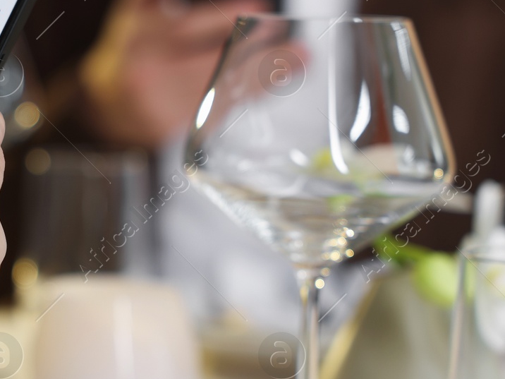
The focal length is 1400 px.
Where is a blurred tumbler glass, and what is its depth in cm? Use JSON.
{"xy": [84, 214], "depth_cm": 74.2}
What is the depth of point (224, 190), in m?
0.578
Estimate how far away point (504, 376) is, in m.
0.524
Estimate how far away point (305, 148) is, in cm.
56.8
